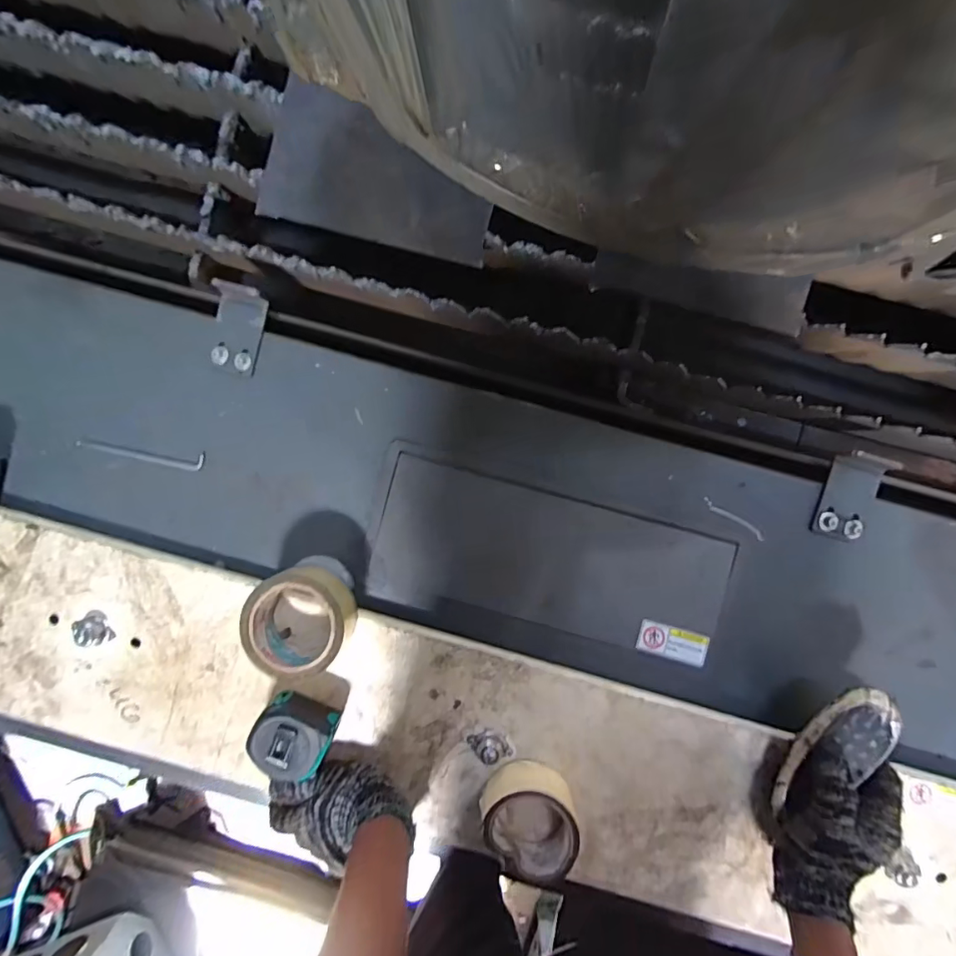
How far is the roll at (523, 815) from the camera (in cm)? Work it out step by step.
Endpoints: (529, 759), (530, 884)
Actual size ≈ 12.2 cm
Size in the image = sqrt((530 - 529)^2 + (884 - 759)^2) = 125 px
Focal length ≈ 510 px
Depth = focal length * actual size / size in the image = 510 * 12.2 / 125 = 49.8 cm
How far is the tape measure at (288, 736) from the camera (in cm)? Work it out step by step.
Endpoints: (307, 696), (271, 780)
Actual size ≈ 8.9 cm
Size in the image = sqrt((307 - 271)^2 + (780 - 696)^2) = 91 px
Depth = focal length * actual size / size in the image = 510 * 8.9 / 91 = 49.9 cm
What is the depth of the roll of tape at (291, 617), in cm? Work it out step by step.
Endpoints: (307, 558), (307, 676)
Actual size ≈ 11.6 cm
Size in the image = 676 - 558 = 118 px
Depth = focal length * actual size / size in the image = 510 * 11.6 / 118 = 50.1 cm
